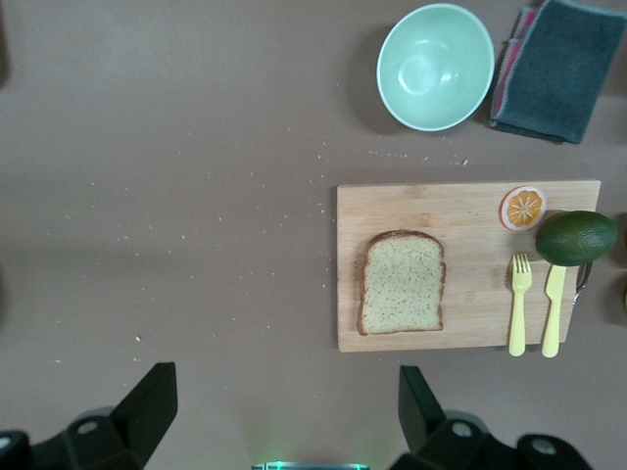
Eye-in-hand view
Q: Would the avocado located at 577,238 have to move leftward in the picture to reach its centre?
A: yes
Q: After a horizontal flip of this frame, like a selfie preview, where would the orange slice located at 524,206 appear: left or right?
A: left
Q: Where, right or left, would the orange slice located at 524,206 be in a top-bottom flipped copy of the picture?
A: right
